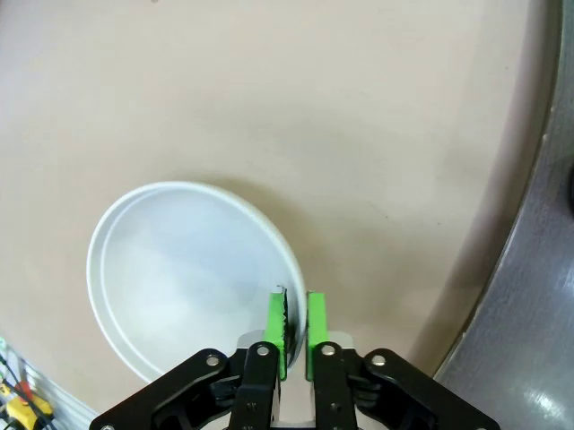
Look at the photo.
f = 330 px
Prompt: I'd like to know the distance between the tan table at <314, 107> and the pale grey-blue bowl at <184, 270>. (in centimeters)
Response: 11.3 cm

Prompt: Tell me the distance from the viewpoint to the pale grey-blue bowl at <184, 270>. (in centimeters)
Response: 17.4 cm

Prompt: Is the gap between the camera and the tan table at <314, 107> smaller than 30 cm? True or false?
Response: true

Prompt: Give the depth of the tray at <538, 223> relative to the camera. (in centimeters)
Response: 15.1 cm

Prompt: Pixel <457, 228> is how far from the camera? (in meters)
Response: 0.161 m

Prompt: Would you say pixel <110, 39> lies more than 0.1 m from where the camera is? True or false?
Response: true

